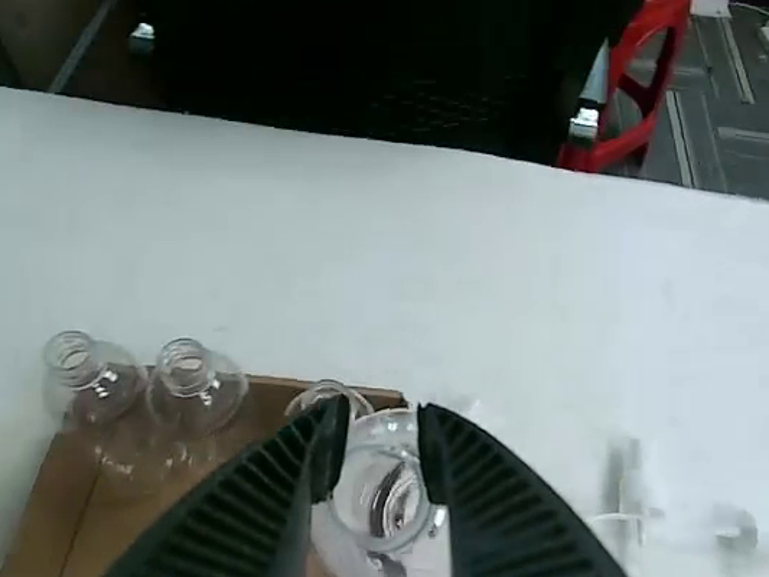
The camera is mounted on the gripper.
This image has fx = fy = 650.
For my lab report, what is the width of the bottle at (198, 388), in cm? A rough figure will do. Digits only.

3

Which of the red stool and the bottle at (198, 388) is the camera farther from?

red stool

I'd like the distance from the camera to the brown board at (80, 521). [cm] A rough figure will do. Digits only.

31

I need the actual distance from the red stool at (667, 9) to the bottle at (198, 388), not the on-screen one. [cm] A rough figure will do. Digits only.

128

